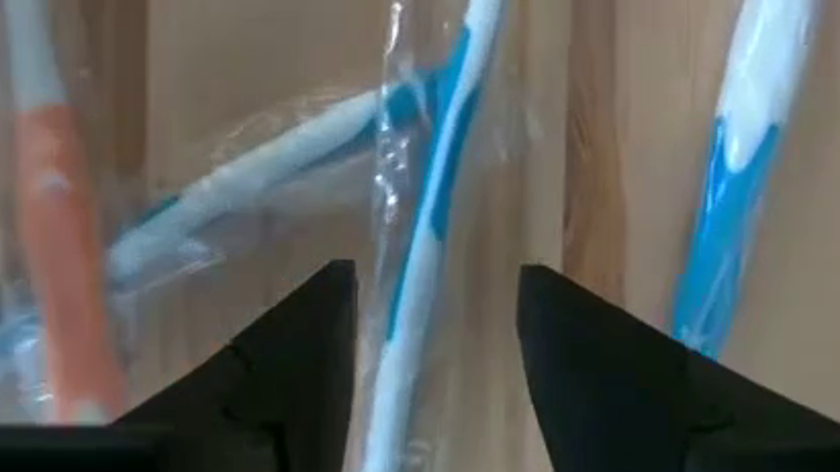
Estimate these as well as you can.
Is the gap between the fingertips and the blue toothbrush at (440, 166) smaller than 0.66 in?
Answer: No.
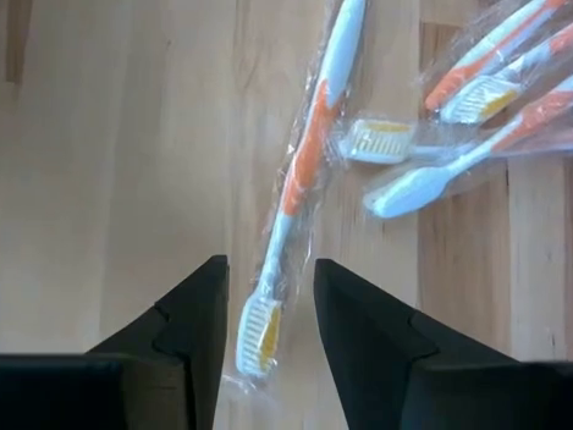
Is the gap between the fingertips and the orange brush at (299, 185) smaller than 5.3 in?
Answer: Yes.
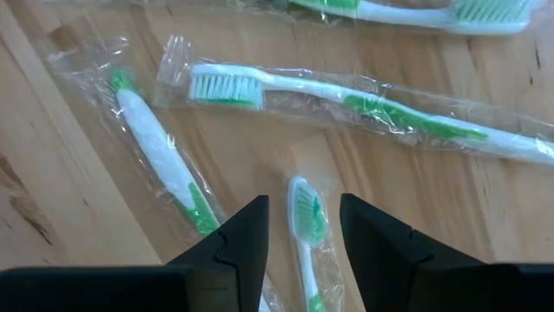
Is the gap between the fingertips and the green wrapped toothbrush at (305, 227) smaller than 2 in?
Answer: Yes.
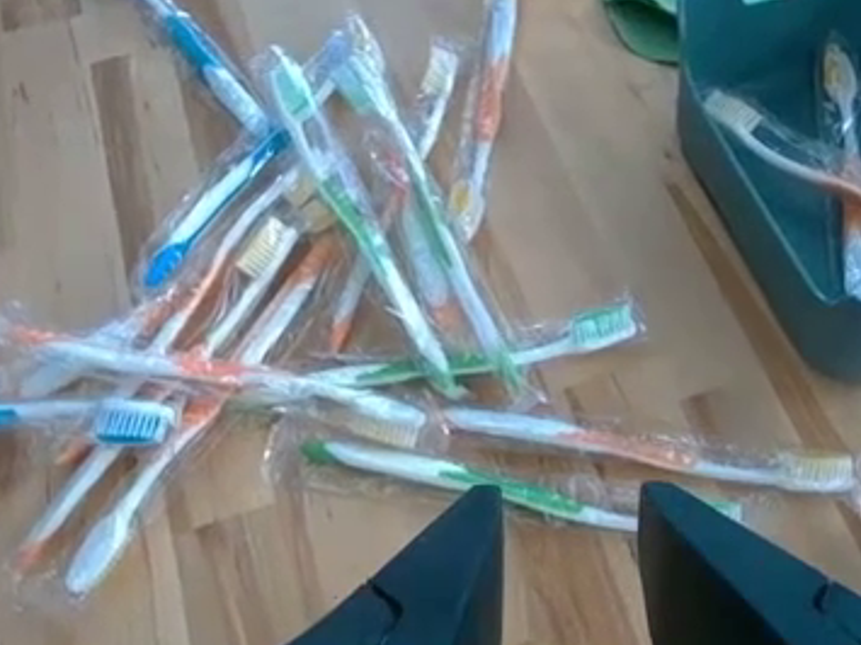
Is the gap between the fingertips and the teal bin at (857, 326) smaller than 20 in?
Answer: Yes.
